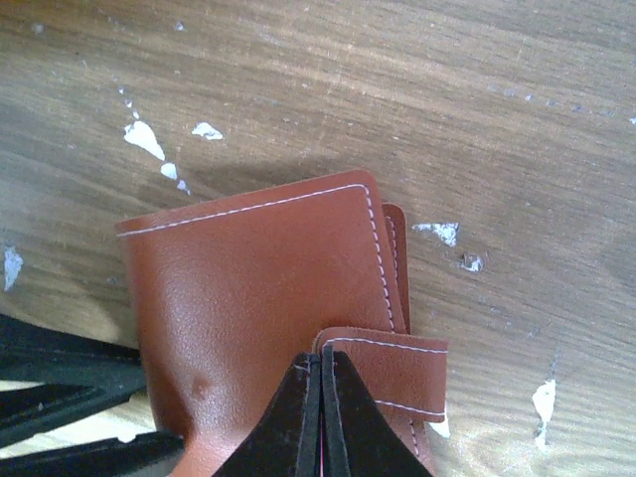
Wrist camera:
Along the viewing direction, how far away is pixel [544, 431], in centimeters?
11.7 cm.
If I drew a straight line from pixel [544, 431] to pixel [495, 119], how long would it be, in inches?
3.7 in.
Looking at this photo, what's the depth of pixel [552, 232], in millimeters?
109 mm.
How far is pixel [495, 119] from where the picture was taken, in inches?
4.2 in.
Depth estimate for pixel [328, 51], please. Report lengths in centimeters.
10.7 cm.
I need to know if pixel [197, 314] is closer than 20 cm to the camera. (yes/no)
Yes.
